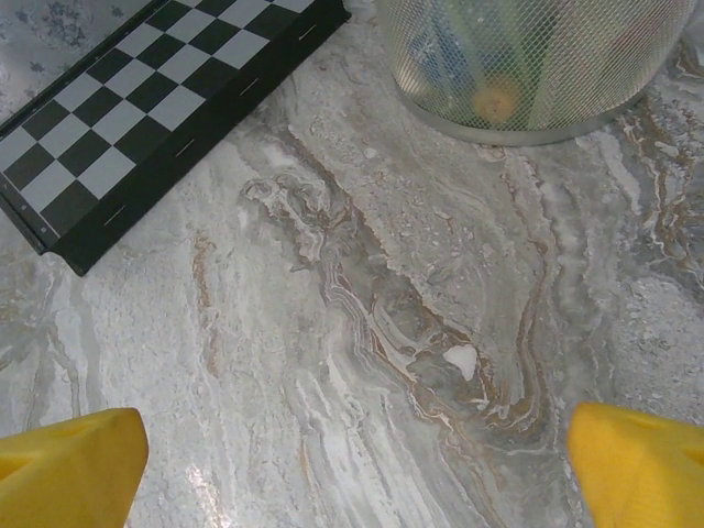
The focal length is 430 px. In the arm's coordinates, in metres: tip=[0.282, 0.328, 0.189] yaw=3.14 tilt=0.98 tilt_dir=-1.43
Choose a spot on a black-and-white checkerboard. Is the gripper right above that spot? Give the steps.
Black-and-white checkerboard: at (121, 109)
Spot straight below the gripper: (423, 475)
Gap right in the image ≈ -0.233 m
Gap up in the image ≈ 0.297 m
Image right, in the arm's axes = (cos(yaw), sin(yaw)) = (cos(3.14), sin(3.14)) = (-1.000, 0.002)
Image up, in the arm's axes = (-sin(yaw), cos(yaw)) = (-0.002, -1.000)
Move = gap right * image right + gap up * image up = -0.233 * (-1.000, 0.002) + 0.297 * (-0.002, -1.000) = (0.232, -0.297) m
New position = tip + move = (0.282, 0.328) + (0.232, -0.297) = (0.514, 0.031) m
Length of the move = sqrt(0.232^2 + (-0.297)^2) = 0.377 m
Lined up (within 0.02 m)? 0.377 >= 0.02, so no
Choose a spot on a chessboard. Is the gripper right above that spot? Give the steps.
Chessboard: at (106, 140)
Spot straight below the gripper: (423, 475)
Gap right in the image ≈ -0.240 m
Gap up in the image ≈ 0.262 m
Image right, in the arm's axes = (cos(yaw), sin(yaw)) = (cos(3.14), sin(3.14)) = (-1.000, 0.002)
Image up, in the arm's axes = (-sin(yaw), cos(yaw)) = (-0.002, -1.000)
Move = gap right * image right + gap up * image up = -0.240 * (-1.000, 0.002) + 0.262 * (-0.002, -1.000) = (0.239, -0.262) m
New position = tip + move = (0.282, 0.328) + (0.239, -0.262) = (0.521, 0.066) m
Length of the move = sqrt(0.239^2 + (-0.262)^2) = 0.355 m
Lined up (within 0.02 m)? 0.355 >= 0.02, so no
